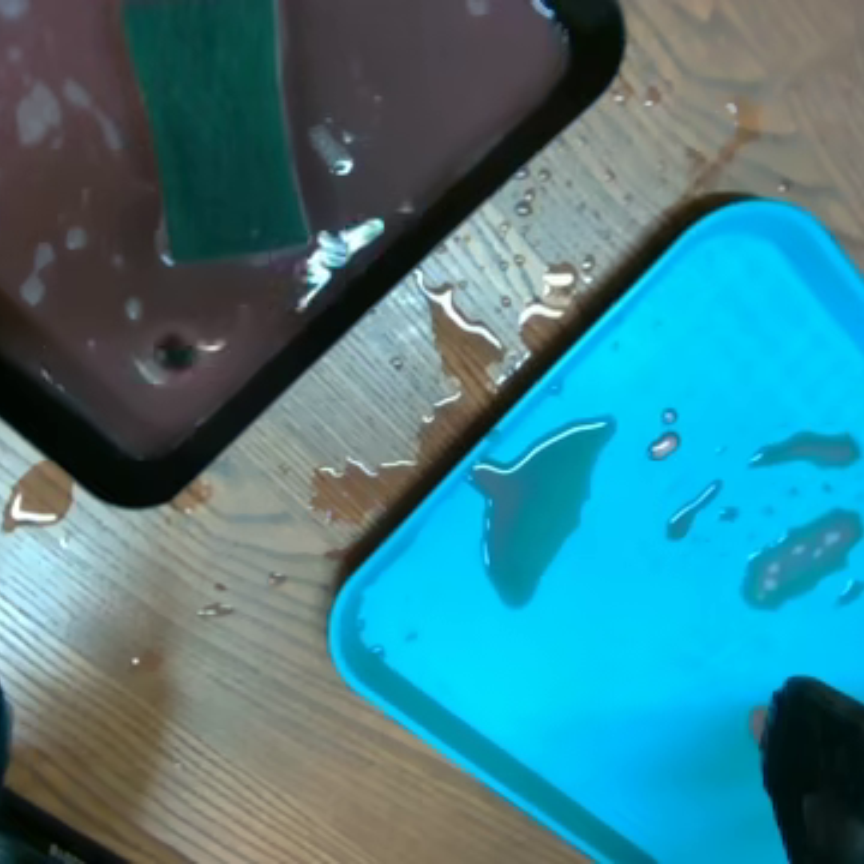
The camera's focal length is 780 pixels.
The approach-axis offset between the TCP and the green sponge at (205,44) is 9.2 inches.
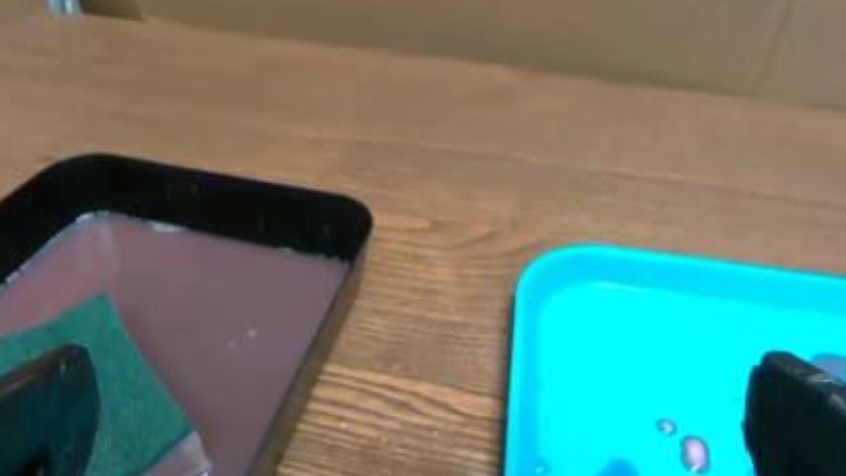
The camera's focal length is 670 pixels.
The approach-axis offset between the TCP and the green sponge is 4.0 inches.
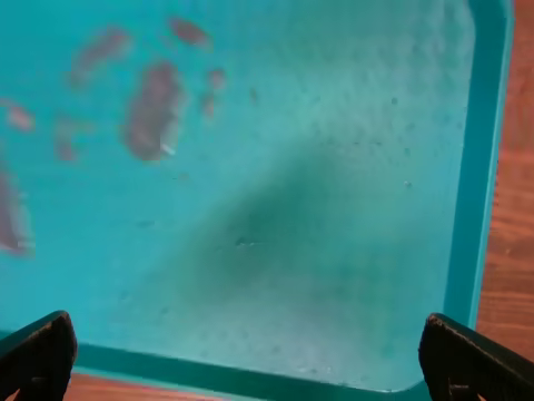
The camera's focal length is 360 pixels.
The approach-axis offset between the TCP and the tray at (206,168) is 6.9 inches.
